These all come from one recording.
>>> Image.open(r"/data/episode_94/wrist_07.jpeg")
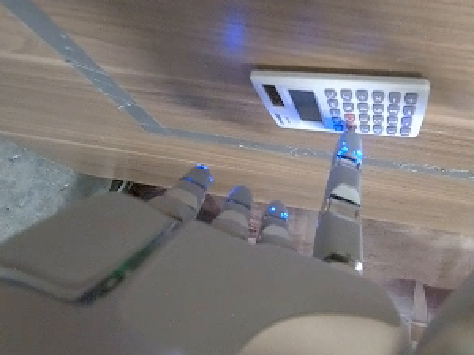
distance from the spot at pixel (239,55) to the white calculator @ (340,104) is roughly 54 millimeters
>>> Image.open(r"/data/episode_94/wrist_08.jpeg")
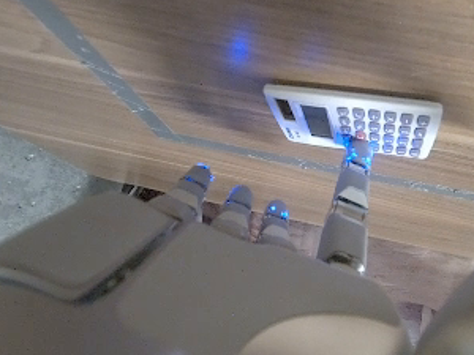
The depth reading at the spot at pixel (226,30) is 148 millimeters.
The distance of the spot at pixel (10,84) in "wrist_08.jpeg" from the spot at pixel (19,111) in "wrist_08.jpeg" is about 71 millimeters.
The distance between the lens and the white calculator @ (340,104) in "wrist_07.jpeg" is 170 millimeters.
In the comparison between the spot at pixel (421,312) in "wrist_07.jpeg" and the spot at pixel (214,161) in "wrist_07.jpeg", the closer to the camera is the spot at pixel (214,161) in "wrist_07.jpeg".
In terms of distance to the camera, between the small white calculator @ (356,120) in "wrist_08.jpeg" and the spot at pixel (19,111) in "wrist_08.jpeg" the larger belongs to the spot at pixel (19,111) in "wrist_08.jpeg".
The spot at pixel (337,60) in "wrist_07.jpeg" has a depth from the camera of 149 millimeters.
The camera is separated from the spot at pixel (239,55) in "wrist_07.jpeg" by 168 millimeters.
